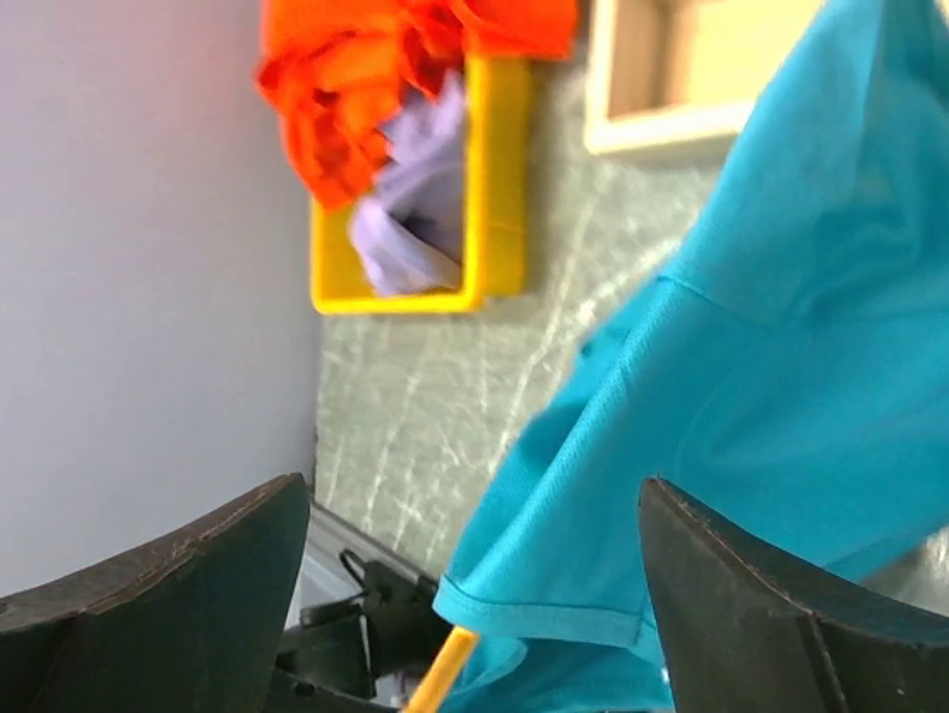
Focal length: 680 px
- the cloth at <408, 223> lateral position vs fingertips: left 6 centimetres
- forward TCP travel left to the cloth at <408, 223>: 35 centimetres
